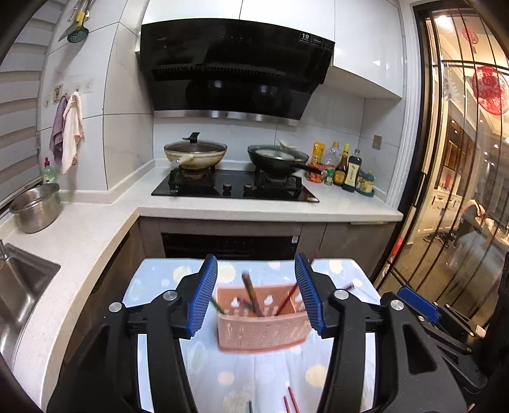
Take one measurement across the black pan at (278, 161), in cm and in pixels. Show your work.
True size ≈ 14.7 cm
Edge pixels: (285, 146), (285, 175)
Size in pixels = 175 - 146 = 29 px
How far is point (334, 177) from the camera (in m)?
1.18
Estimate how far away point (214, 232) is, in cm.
75.9
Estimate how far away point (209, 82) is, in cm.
85.7
